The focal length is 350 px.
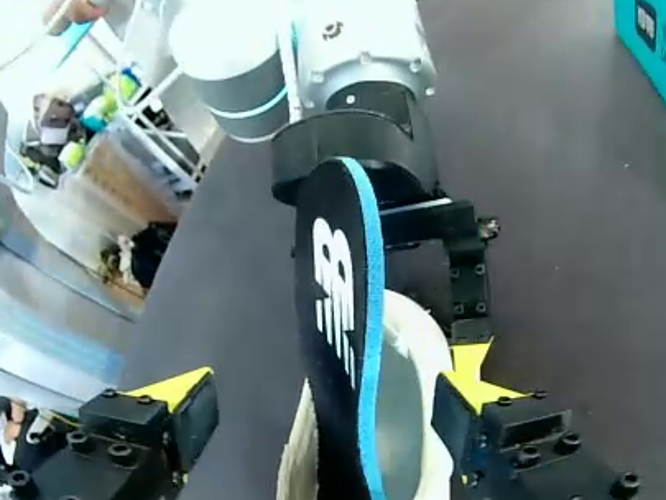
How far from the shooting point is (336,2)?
0.19m

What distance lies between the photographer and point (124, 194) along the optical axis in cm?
172.7

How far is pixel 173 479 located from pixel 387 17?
0.26 meters

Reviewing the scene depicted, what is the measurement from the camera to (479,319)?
16.8 centimetres

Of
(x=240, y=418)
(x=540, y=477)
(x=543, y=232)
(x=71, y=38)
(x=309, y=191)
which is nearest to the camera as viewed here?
(x=540, y=477)

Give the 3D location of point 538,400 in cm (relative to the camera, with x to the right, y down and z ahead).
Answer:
(5.5, 4.0, 7.4)

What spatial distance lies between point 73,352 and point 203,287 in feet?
1.37

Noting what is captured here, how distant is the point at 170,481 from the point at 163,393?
27 mm

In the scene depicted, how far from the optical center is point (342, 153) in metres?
0.14

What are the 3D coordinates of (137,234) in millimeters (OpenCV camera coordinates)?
(-1126, -89, 1769)

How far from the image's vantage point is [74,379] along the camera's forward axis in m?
0.53

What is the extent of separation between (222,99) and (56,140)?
6.980 feet

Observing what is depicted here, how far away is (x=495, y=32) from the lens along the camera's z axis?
0.39 metres

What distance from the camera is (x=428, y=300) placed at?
0.831 feet

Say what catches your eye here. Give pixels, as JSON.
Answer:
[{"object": "insole", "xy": [336, 336]}]

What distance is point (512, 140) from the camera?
289mm

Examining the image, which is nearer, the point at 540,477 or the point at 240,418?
the point at 540,477

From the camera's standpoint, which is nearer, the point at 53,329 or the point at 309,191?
the point at 309,191
